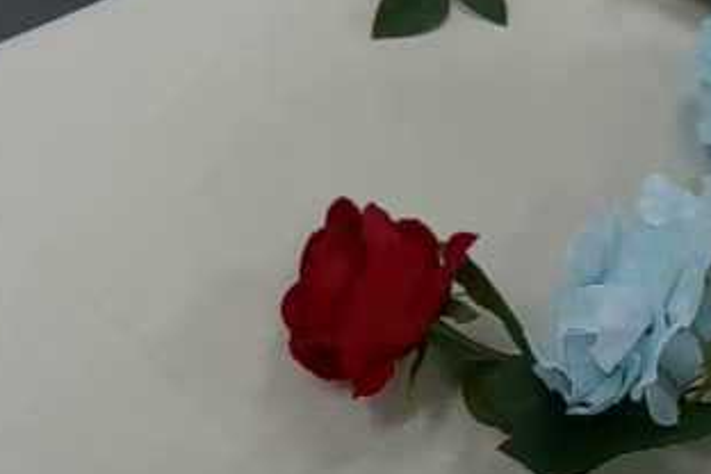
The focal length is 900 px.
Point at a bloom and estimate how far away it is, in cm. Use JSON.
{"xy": [630, 301], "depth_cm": 34.2}
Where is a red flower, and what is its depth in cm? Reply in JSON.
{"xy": [358, 297], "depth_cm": 36.7}
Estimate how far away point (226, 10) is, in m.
0.589
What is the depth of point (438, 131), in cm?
53.5
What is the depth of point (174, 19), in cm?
57.4
